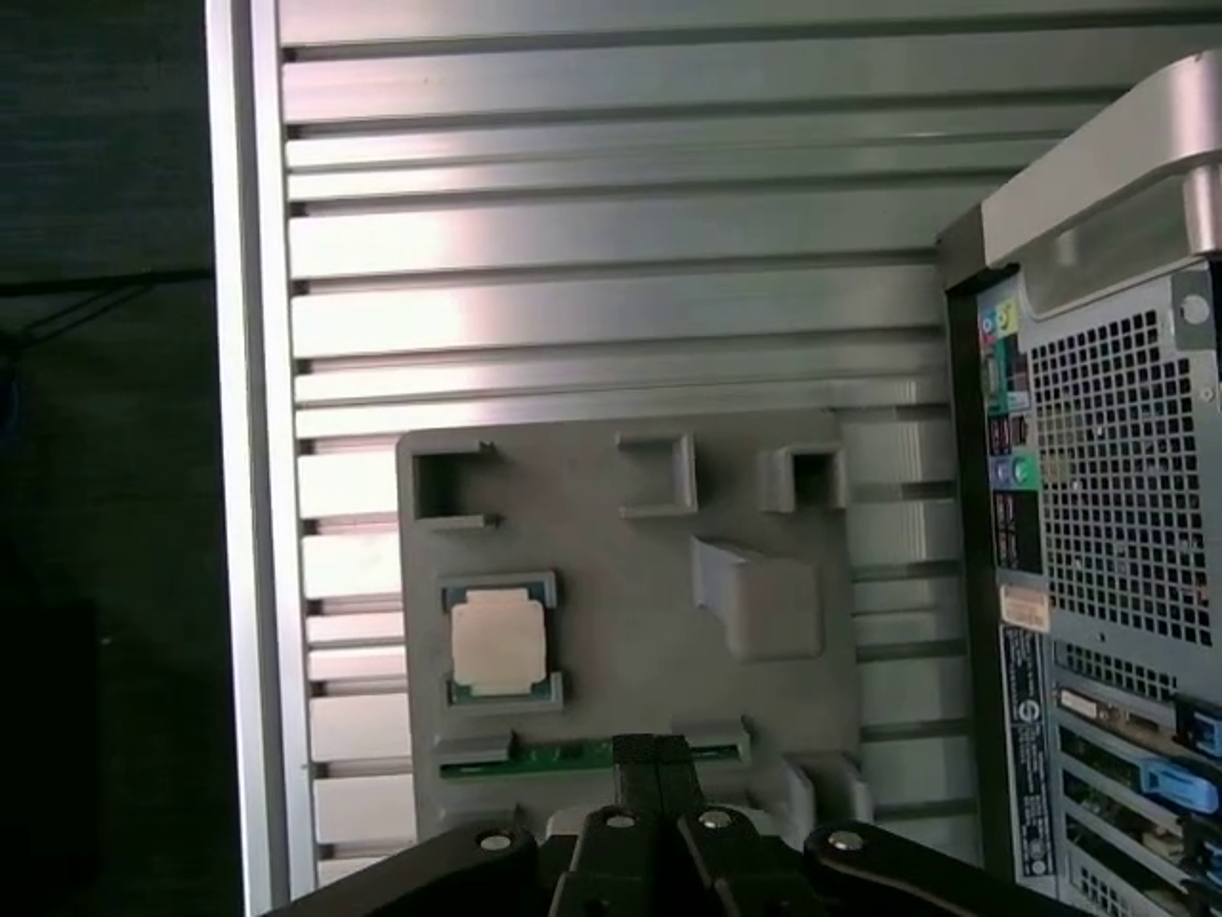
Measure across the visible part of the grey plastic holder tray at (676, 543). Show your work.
Actual span ≈ 21.7 cm
Opposite edges: (406, 644), (850, 620)
Span in pixels = sqrt((850 - 406)^2 + (644 - 620)^2) = 445 px
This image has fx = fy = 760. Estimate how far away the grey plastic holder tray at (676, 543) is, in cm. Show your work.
Distance from the camera = focal length * actual span / span in pixels = 760 * 21.7 / 445 = 37.1 cm
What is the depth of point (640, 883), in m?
0.09
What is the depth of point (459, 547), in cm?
36.8
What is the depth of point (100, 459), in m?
1.21
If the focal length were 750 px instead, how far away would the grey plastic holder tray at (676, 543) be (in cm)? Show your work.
Distance from the camera = focal length * actual span / span in pixels = 750 * 21.7 / 445 = 36.6 cm
